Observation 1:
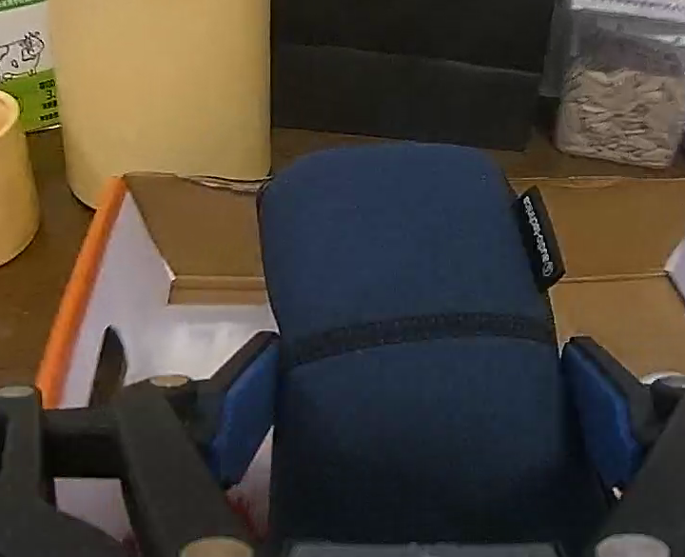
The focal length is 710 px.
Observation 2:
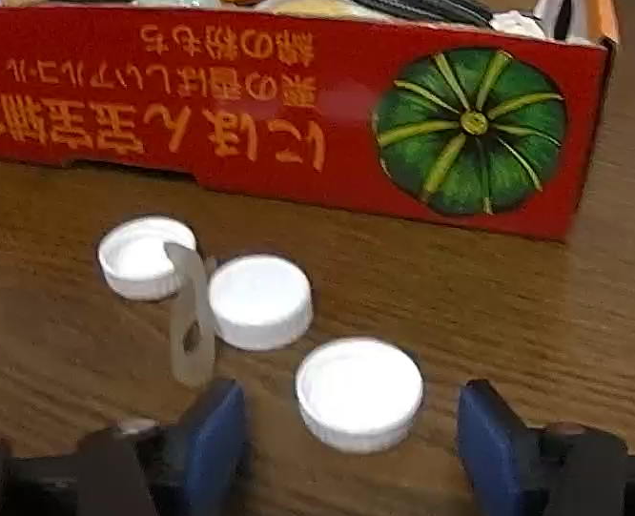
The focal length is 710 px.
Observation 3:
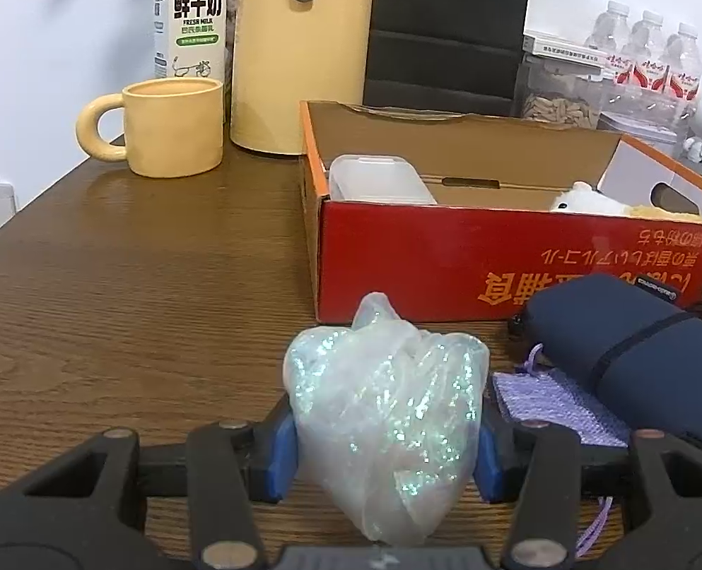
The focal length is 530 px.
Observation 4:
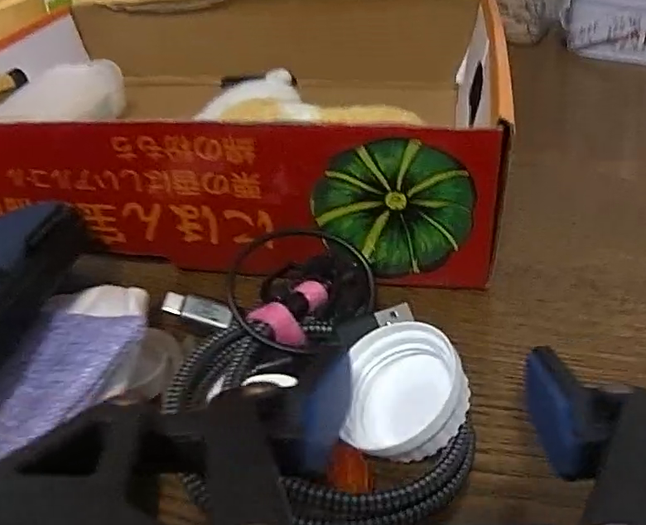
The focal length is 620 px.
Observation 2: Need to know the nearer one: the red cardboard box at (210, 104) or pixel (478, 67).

Pixel (478, 67), by the look of it.

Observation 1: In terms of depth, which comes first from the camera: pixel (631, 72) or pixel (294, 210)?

Pixel (294, 210) is nearer the lens.

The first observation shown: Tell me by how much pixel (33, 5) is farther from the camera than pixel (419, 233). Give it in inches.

That's about 12 inches.

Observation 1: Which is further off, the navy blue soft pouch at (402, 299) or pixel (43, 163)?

The more distant is pixel (43, 163).

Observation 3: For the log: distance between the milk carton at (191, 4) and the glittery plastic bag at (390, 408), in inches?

22 inches

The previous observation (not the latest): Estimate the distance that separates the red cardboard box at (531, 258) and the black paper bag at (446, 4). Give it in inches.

Best guess: 17 inches.

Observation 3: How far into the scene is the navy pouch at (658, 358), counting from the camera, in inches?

About 7 inches.

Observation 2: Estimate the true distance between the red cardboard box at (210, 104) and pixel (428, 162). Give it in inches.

Just about 3 inches.

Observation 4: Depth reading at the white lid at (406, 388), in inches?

It's about 7 inches away.

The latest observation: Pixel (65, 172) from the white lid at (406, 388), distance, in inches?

My estimate is 6 inches.

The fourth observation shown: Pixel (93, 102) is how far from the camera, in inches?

Around 14 inches.

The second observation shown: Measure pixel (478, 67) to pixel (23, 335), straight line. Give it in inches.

My estimate is 6 inches.

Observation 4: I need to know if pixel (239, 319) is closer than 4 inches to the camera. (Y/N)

N

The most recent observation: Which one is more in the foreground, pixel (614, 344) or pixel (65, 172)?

Looks like pixel (614, 344).

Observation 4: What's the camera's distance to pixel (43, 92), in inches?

That's 14 inches.

